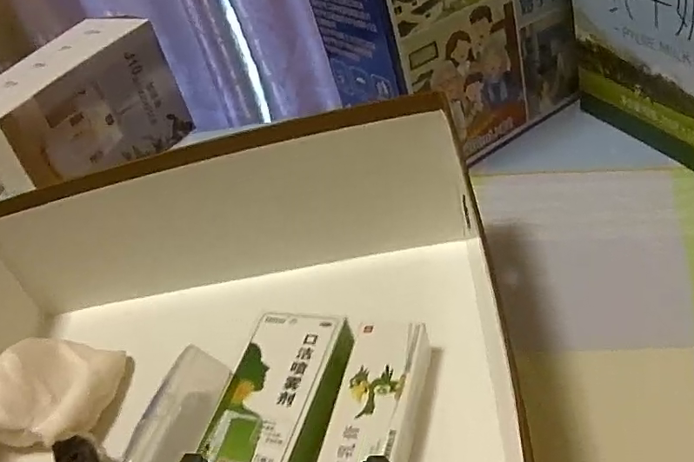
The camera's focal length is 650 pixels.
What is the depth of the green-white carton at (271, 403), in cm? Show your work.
Real size ≈ 6.0 cm
Endpoints: (228, 390), (327, 421)
Apparent size = √((327 - 228)² + (421 - 390)²) = 104 px
Depth = focal length · real size / apparent size = 650 · 6.0 / 104 = 37.5 cm
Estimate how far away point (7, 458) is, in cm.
42.5
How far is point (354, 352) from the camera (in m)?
0.37
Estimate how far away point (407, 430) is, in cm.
33.4
